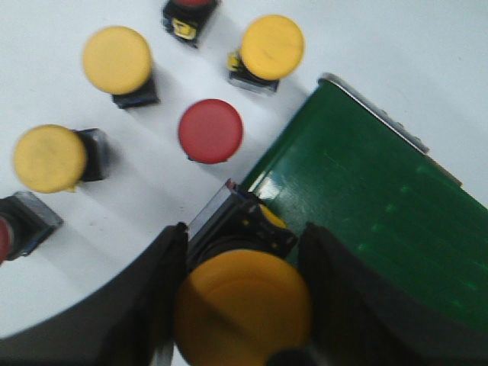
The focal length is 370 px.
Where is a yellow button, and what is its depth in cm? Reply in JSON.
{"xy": [117, 61], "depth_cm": 20.8}
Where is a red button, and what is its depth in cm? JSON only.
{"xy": [210, 125], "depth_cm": 21.3}
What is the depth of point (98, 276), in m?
0.28
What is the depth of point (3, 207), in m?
0.24
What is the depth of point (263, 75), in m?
0.22
